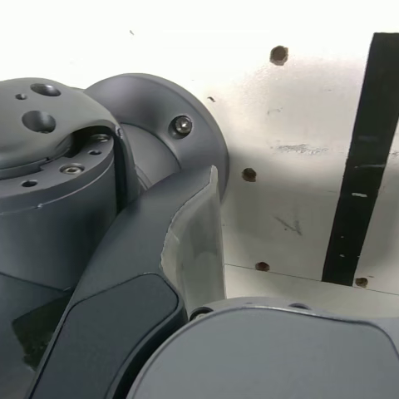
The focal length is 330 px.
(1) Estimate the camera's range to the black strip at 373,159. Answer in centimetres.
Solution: 17.0 cm.
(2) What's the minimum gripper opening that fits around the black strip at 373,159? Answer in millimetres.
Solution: 20 mm.
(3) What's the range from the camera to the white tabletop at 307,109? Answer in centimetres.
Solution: 16.6 cm.
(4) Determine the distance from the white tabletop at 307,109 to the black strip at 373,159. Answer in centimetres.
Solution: 4.4 cm.
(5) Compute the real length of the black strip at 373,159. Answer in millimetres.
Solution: 148 mm.
